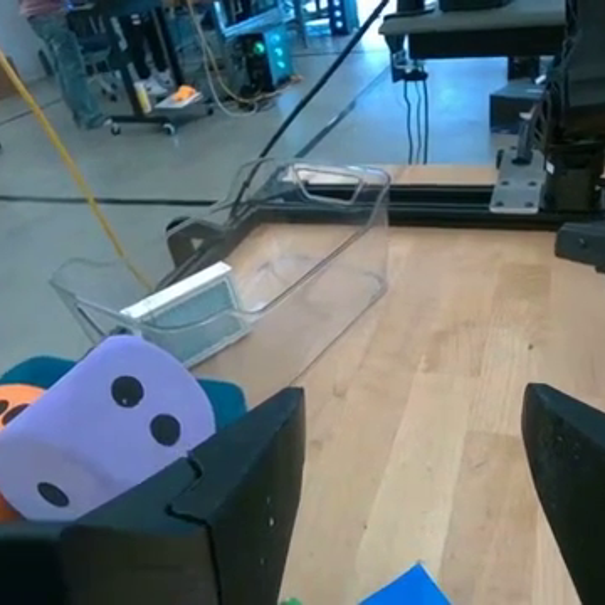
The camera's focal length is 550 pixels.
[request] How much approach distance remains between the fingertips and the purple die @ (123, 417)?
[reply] About 125 mm.
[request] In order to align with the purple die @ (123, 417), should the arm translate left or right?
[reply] Left.
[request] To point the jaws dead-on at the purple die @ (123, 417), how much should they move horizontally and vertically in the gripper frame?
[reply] 122 mm to the left / 80 mm down.
